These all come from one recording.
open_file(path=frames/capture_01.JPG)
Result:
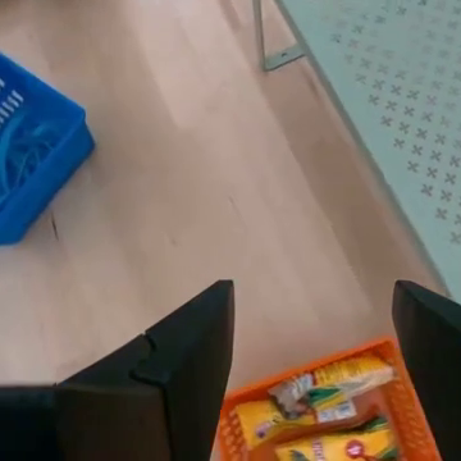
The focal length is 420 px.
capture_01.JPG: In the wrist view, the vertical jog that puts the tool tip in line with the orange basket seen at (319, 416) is 19.7 cm down.
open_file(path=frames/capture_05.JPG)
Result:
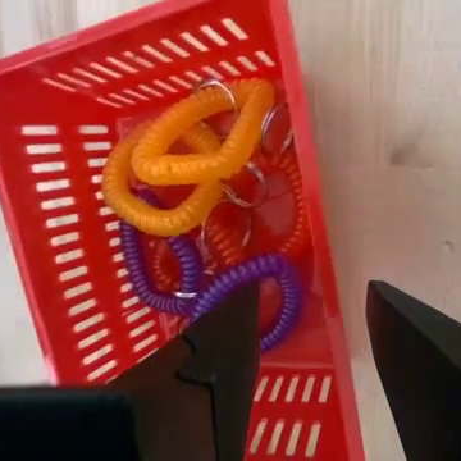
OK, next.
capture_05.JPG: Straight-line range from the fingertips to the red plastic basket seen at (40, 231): 10.8 cm.
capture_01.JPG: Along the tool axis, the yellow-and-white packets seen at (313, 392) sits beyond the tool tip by 15.6 cm.
